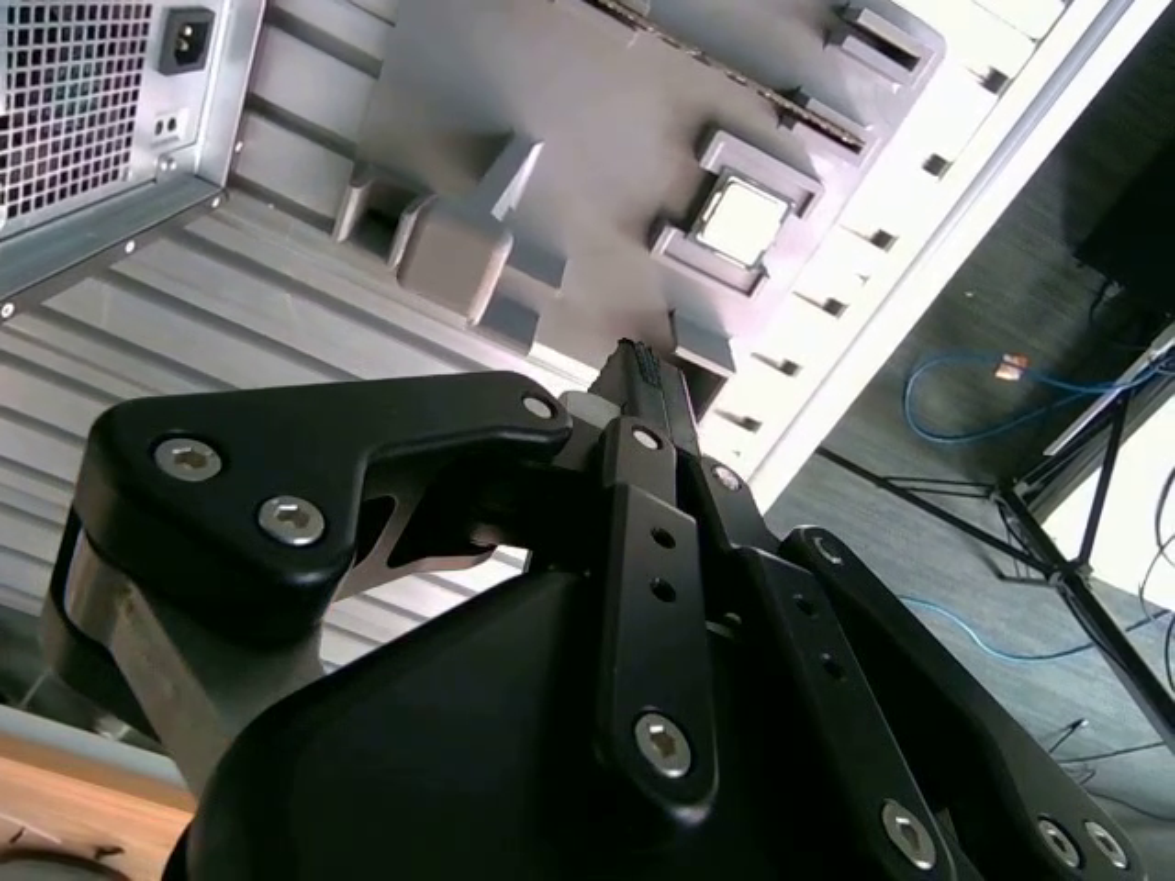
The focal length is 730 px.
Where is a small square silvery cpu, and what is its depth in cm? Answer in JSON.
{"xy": [740, 221], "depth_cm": 33.5}
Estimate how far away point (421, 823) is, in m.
0.056
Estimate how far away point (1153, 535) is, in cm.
131.8
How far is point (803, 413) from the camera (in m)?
0.410
